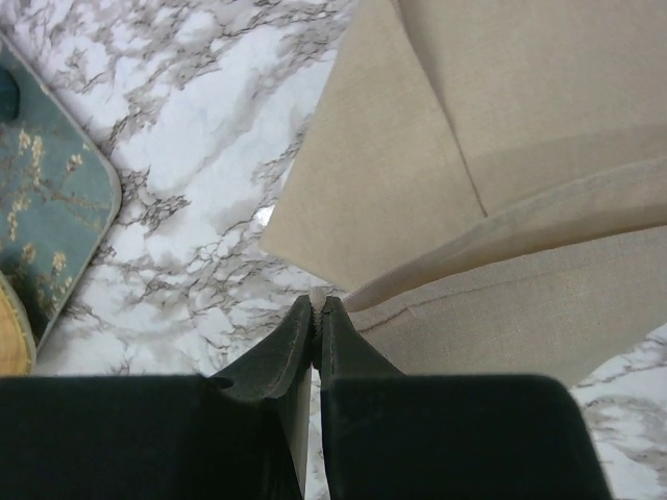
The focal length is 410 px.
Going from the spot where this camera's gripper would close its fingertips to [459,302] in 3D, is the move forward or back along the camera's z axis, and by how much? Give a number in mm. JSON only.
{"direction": "forward", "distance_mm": 68}

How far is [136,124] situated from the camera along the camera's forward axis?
15.31 inches

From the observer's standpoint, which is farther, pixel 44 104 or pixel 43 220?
pixel 43 220

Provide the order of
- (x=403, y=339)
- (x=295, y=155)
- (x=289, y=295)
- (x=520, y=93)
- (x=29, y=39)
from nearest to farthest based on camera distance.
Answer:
(x=403, y=339), (x=520, y=93), (x=295, y=155), (x=289, y=295), (x=29, y=39)

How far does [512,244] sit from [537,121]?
0.259ft

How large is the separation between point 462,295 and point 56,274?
0.470 m

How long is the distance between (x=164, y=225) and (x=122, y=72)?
5.88 inches

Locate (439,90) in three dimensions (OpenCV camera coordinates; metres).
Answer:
(0.067, -0.106, 0.267)

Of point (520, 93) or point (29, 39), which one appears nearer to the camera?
point (520, 93)

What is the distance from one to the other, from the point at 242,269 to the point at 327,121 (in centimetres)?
15.5

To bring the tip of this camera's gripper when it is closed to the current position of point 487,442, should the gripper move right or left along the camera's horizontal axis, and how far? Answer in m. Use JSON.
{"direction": "right", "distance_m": 0.018}

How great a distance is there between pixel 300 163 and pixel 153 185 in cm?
17.5

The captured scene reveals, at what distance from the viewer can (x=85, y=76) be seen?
15.92 inches

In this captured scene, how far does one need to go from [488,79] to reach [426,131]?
4.8 cm

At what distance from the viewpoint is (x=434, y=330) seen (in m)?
0.215

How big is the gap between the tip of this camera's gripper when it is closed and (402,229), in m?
0.164

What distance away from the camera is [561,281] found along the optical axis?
225mm

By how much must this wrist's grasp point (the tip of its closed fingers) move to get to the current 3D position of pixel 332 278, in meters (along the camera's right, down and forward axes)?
(0.003, 0.001, 0.165)

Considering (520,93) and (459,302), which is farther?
(520,93)

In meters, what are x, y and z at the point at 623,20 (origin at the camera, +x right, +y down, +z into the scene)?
(0.160, -0.129, 0.225)

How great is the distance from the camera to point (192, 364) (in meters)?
0.418

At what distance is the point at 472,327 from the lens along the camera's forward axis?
0.714ft

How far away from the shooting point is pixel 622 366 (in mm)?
258

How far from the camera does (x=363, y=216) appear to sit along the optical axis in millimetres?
305

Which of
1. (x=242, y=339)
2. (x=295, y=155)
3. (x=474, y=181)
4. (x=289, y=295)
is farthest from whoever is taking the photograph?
(x=242, y=339)

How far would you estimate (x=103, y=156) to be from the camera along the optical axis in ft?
1.317

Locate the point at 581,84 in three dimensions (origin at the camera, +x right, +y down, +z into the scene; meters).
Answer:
(0.144, -0.098, 0.237)
